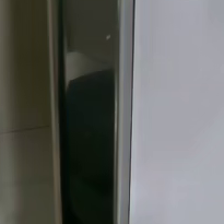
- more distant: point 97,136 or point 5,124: point 5,124
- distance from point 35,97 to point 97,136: 1.2 inches
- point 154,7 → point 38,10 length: 1.1 inches
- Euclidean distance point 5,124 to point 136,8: 1.7 inches
